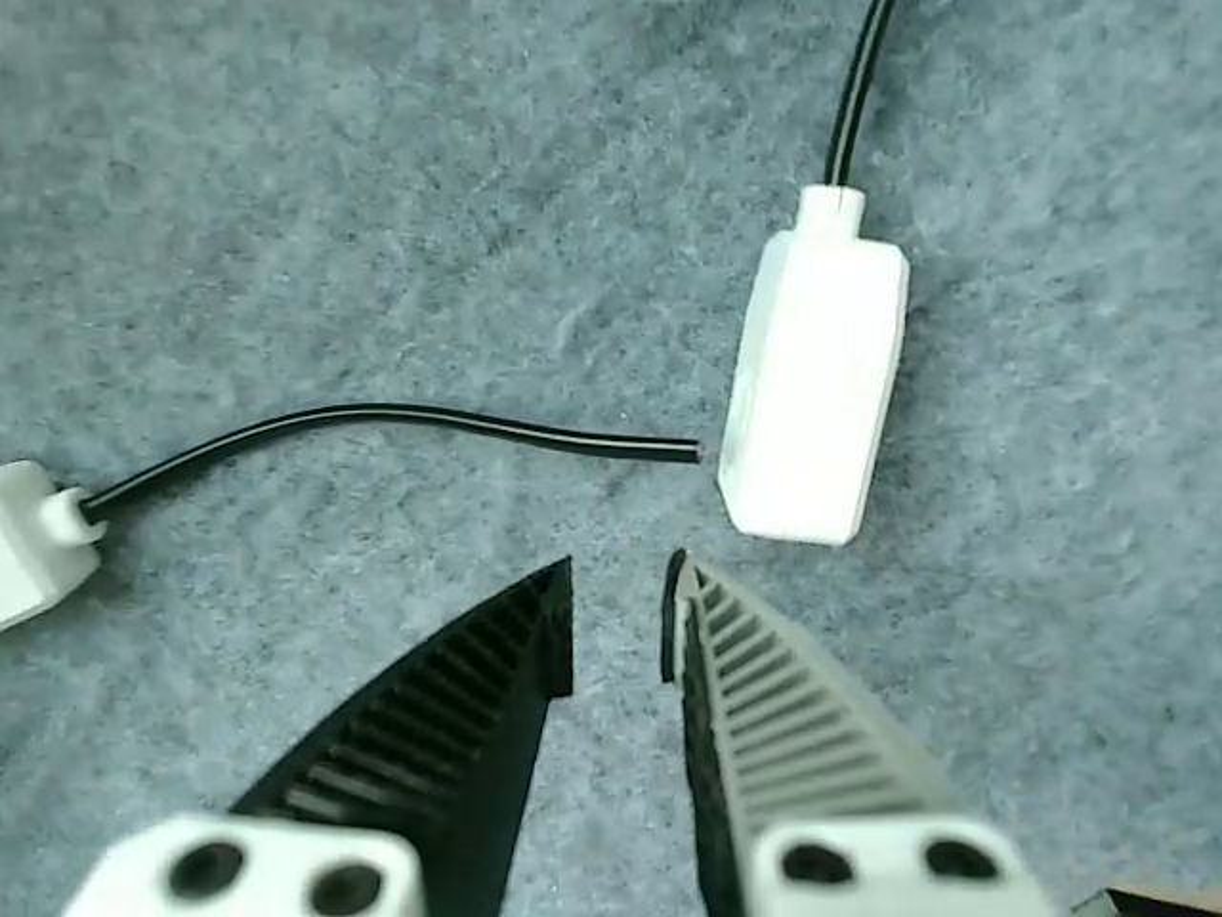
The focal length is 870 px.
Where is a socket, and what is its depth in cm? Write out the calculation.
Location: (812, 392)
Edges: (781, 538), (851, 190)
Span in pixels = sqrt((851 - 781)**2 + (538 - 190)**2) = 355 px
True span ~ 5.5 cm
Depth = focal length * true span / span in pixels = 870 * 5.5 / 355 = 13.5 cm
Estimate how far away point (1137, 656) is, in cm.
17.7
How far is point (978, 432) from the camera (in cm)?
15.7
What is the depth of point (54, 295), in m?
0.159
